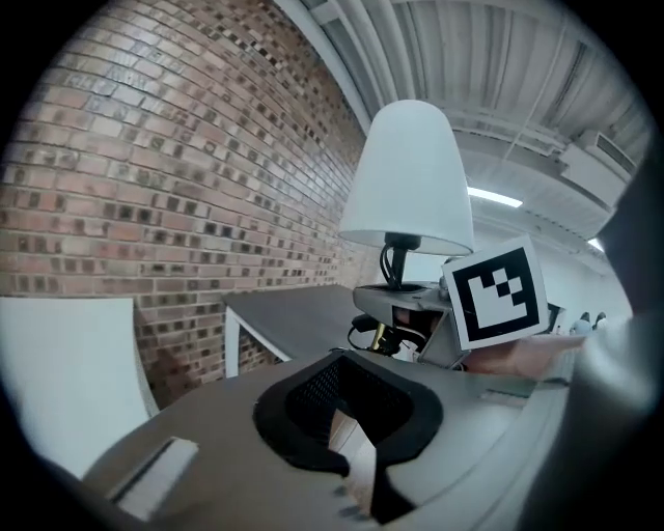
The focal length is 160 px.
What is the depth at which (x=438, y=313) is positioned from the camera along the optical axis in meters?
0.107

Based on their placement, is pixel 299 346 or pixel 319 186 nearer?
pixel 299 346

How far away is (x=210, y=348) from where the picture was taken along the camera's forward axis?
612mm

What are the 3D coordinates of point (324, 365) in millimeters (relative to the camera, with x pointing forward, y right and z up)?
(86, -7, -61)

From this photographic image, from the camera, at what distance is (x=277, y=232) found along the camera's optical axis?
0.844m

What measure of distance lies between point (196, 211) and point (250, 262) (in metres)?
0.356

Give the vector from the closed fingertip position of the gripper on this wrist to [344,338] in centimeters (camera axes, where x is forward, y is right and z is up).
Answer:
(48.5, 2.8, -23.6)

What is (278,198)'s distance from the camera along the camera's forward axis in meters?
0.780

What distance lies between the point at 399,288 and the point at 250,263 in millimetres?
773

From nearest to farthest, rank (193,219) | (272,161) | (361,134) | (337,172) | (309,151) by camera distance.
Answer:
1. (193,219)
2. (272,161)
3. (309,151)
4. (337,172)
5. (361,134)

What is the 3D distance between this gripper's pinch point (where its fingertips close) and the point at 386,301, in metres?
0.056

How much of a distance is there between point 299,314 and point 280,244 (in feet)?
1.420

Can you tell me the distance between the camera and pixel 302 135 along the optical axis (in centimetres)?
75.4

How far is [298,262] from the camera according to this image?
3.523 feet

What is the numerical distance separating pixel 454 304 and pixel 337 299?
1.064 metres

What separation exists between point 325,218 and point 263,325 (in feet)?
3.023

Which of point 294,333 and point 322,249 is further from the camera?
point 322,249

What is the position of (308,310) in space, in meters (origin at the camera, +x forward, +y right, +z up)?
(0.779, -0.140, -0.226)

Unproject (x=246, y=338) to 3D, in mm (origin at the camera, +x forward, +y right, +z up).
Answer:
(808, -533, -429)

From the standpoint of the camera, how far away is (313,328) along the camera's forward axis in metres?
0.614

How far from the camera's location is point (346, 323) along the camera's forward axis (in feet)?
2.466

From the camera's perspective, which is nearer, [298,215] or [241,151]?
[241,151]

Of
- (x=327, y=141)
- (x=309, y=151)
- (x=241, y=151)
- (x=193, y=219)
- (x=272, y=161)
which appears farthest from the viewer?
(x=327, y=141)

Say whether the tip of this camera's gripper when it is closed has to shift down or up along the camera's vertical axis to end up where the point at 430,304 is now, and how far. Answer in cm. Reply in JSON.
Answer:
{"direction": "up", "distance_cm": 2.4}

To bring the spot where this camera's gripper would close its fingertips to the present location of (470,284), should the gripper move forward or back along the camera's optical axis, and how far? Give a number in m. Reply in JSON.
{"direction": "back", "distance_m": 0.028}

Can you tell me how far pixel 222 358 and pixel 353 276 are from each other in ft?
5.618

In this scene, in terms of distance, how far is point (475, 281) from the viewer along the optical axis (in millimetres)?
80
